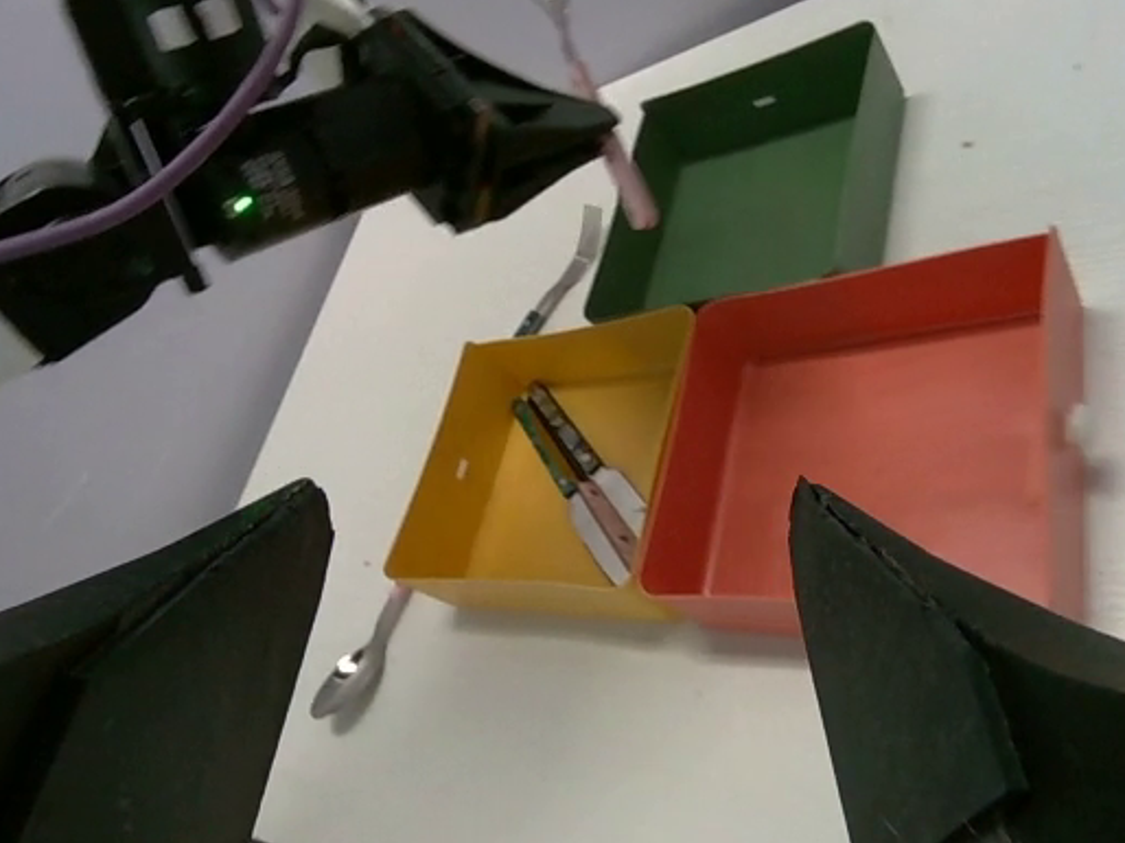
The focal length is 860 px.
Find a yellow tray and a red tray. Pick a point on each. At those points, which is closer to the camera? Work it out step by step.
Yellow tray: at (489, 539), depth ≈ 61.5 cm
Red tray: at (915, 386), depth ≈ 46.6 cm
Compare the depths: 46.6 < 61.5
Closer to the camera: red tray
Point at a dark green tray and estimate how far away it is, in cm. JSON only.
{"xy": [764, 160], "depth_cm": 63.2}
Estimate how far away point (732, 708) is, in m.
0.44
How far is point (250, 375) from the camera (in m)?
0.95
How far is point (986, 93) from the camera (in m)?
0.54
